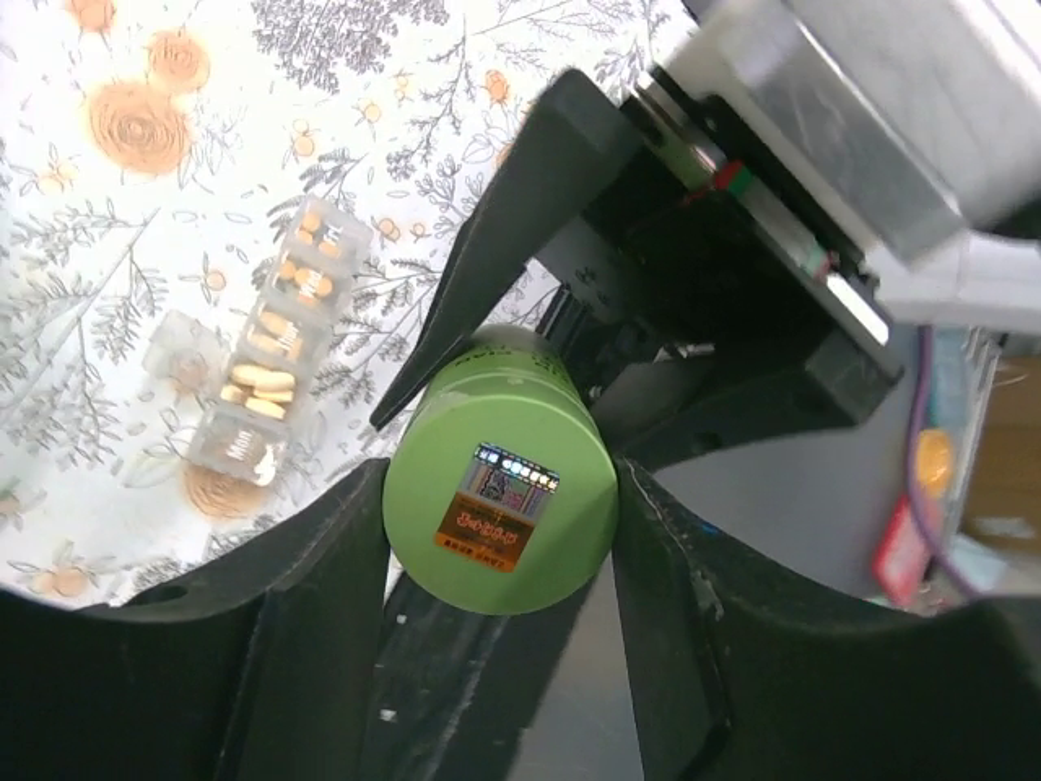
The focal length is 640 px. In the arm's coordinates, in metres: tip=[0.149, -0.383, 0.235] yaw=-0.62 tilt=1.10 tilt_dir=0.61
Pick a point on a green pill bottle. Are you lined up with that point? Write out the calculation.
Green pill bottle: at (500, 488)
Spot straight below the gripper: (501, 473)
Gap right in the picture: about -0.011 m
Gap up in the picture: about -0.004 m
Picture right, in the arm's axes = (cos(yaw), sin(yaw)) = (cos(-0.62), sin(-0.62)) = (0.814, -0.581)
Picture up, in the arm's axes = (-sin(yaw), cos(yaw)) = (0.581, 0.814)
Move = gap right * picture right + gap up * picture up = -0.011 * (0.814, -0.581) + (-0.004) * (0.581, 0.814) = (-0.011, 0.003) m
Target = tip + move = (0.149, -0.383) + (-0.011, 0.003) = (0.138, -0.380) m
Distance to move = sqrt((-0.011)^2 + 0.003^2) = 0.011 m
Lined up (within 0.02 m)? 0.011 < 0.02, so yes
